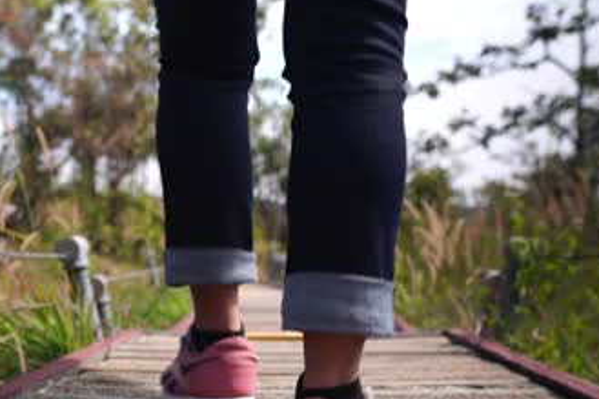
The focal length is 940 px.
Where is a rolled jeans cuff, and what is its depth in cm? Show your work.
Position in the image: (339, 303)
Edges: (283, 299), (392, 308)
Span in pixels = sqrt((392 - 283)**2 + (308 - 299)**2) = 109 px
True span ~ 12.3 cm
Distance = focal length * true span / span in pixels = 940 * 12.3 / 109 = 106.1 cm
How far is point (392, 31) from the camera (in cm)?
108.6
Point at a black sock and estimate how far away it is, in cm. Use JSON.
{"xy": [335, 396], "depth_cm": 106.4}
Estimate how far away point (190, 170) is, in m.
1.399
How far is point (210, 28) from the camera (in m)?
1.363
